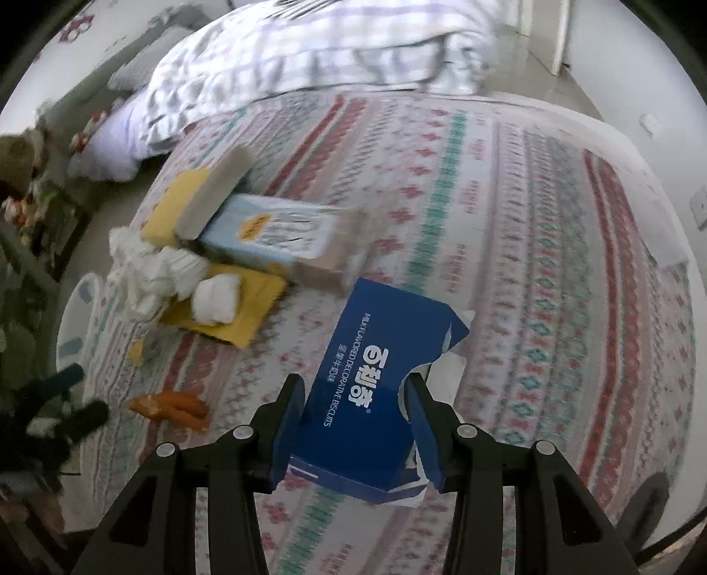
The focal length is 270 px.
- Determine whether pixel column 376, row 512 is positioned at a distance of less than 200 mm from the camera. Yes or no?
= yes
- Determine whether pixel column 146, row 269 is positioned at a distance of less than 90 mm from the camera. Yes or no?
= no
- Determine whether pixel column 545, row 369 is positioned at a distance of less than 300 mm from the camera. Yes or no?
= yes
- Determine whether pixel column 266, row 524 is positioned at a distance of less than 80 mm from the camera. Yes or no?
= no
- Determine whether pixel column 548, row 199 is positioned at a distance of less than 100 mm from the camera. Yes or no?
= no
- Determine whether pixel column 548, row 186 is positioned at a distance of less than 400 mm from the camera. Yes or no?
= yes
